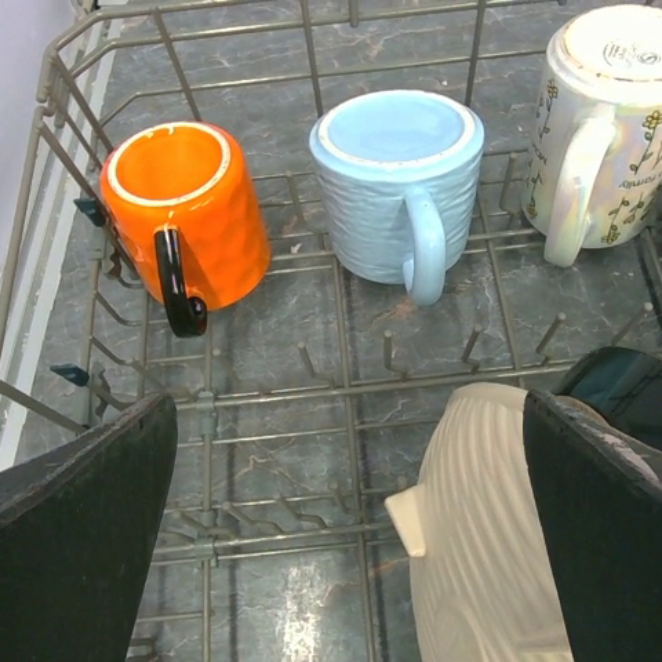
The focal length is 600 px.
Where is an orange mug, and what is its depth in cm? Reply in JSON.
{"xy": [177, 182], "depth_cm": 34.7}
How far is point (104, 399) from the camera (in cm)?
34.2
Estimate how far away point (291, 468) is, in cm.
39.1
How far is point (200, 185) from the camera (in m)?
0.347
